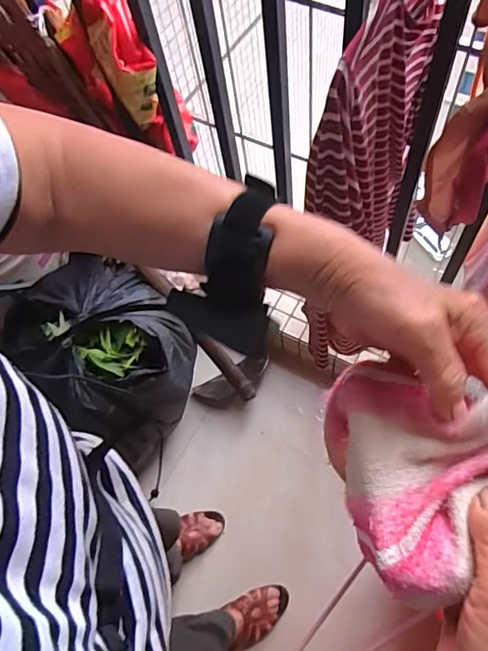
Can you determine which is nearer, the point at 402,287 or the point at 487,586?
the point at 487,586

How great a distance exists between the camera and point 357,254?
263mm

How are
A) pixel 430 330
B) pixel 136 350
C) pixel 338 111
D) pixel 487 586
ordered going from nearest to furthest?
1. pixel 487 586
2. pixel 430 330
3. pixel 338 111
4. pixel 136 350

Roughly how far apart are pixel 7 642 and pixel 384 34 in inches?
20.48

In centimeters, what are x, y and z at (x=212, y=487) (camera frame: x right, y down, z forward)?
(-6.6, 40.0, 123.4)

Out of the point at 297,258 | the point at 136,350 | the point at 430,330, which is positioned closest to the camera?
the point at 430,330

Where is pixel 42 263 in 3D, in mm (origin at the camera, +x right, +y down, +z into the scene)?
(-480, -152, 1269)

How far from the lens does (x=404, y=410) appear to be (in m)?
0.278

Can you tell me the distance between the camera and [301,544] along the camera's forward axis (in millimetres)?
1151

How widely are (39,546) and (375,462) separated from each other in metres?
0.167

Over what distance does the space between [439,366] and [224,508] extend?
107.4cm

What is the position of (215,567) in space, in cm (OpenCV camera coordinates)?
(-5.5, 55.0, 114.3)

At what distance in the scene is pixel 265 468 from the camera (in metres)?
1.247

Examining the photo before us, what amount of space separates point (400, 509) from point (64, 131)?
0.278m

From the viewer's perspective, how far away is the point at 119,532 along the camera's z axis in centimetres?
35.8

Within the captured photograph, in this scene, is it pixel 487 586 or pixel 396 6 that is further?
pixel 396 6

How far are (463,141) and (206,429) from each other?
3.201ft

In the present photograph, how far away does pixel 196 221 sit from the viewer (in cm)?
29.0

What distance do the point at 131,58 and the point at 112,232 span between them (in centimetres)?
68.8

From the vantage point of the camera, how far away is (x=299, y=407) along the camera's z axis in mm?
1301

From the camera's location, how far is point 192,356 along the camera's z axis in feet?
3.745

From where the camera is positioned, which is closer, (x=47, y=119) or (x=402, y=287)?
(x=402, y=287)

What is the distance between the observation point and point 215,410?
1.321m
